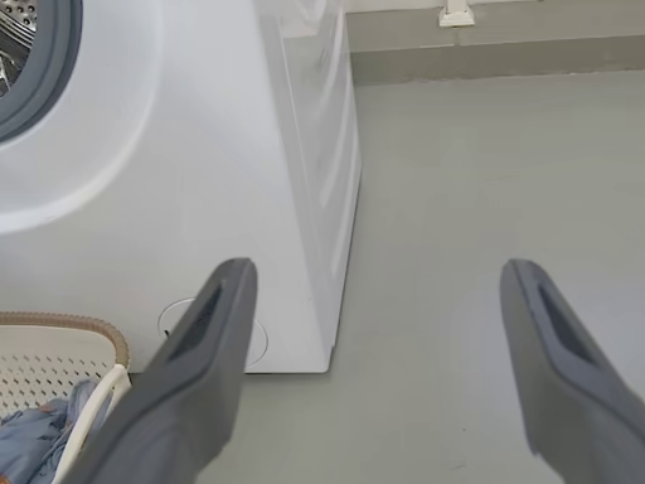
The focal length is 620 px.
Tell me the distance between the camera and the spot at <129, 280>.
0.580 meters
What's the depth to the spot at <418, 426>?
0.596 meters
Identify whichever of the spot at <444, 69> and the spot at <239, 204> lies farther from the camera.
the spot at <444, 69>
Please determine how far apart the spot at <253, 116> and the spot at <418, 426> are.
0.328 meters
The spot at <253, 116> closer than 0.6 meters to the lens?
yes
